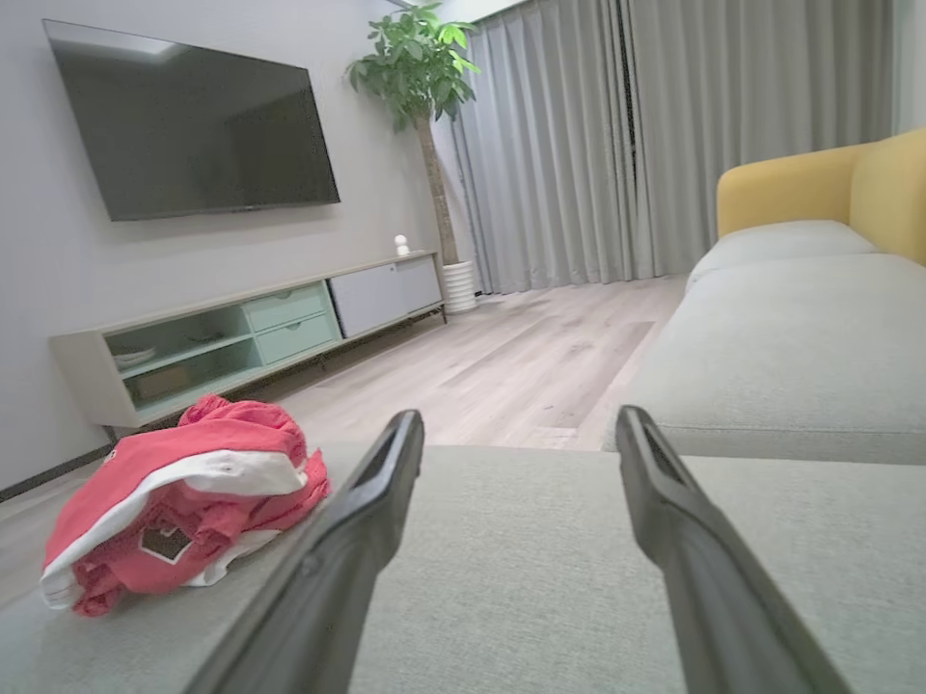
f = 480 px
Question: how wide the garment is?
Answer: about 5.3 inches

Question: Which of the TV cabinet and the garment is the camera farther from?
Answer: the TV cabinet

